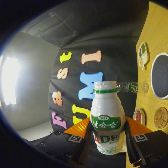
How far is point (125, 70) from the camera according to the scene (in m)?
0.704

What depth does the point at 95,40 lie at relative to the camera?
835mm

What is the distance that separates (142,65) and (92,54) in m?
0.694

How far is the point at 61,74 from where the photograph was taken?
3.829 ft

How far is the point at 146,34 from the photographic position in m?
0.269

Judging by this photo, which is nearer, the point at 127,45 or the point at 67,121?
the point at 127,45

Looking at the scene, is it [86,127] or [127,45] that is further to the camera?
[127,45]

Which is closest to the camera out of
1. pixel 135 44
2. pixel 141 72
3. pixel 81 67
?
pixel 141 72

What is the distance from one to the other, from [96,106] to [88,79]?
2.694 ft

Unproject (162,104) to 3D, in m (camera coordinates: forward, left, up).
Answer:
(0.144, -0.255, -0.082)

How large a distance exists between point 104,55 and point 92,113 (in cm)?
88.5

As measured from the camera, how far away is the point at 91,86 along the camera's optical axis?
0.877 m

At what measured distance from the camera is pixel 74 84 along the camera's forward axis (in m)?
1.010

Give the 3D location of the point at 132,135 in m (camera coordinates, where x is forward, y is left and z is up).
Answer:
(0.057, -0.050, -0.071)

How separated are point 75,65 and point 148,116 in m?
1.025

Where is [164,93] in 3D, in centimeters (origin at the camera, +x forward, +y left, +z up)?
(6.9, -12.2, -1.7)

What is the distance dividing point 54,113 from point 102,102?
131.9 centimetres

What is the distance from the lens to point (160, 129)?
11.4 cm

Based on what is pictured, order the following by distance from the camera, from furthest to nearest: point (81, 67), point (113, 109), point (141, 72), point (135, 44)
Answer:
point (81, 67)
point (135, 44)
point (141, 72)
point (113, 109)

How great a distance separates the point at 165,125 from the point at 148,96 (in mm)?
222

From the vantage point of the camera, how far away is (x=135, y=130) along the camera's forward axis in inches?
2.52

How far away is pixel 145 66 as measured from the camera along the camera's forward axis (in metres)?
0.357

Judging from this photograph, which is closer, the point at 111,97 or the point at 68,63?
the point at 111,97
